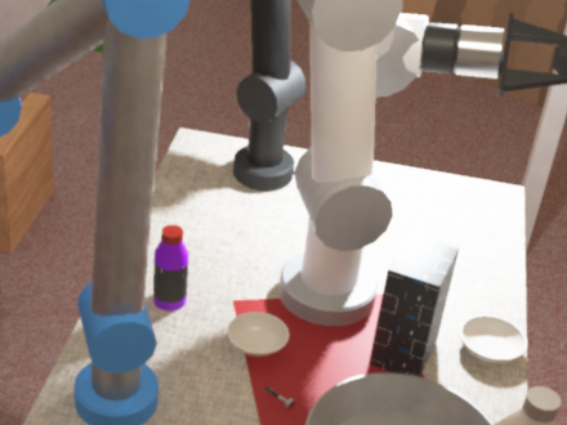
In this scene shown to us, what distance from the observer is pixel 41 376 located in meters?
2.481

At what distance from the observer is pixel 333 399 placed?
1.290 metres

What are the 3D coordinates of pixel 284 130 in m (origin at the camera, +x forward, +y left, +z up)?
(1.690, -0.001, 0.135)

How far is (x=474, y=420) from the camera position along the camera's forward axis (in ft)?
4.223

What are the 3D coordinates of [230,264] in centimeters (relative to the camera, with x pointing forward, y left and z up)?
(154.7, 8.1, -7.9)

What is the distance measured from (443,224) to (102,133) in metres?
0.785

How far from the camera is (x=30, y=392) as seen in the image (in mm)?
2436

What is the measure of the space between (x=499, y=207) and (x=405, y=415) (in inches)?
21.16

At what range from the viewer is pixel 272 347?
55.17 inches

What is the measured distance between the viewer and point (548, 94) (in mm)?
2789

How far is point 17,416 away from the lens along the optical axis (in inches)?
93.25

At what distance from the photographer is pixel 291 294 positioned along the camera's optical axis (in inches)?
57.20

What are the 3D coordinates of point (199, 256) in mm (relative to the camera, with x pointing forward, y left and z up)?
(1555, 128, -68)

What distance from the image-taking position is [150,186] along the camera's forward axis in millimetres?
1091
